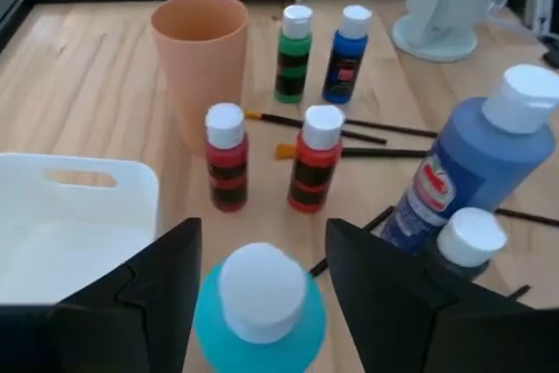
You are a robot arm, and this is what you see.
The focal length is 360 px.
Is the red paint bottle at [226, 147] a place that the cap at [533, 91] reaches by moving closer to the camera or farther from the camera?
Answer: farther
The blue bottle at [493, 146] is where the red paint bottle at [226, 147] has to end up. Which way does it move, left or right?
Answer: right
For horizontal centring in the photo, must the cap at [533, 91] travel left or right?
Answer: left
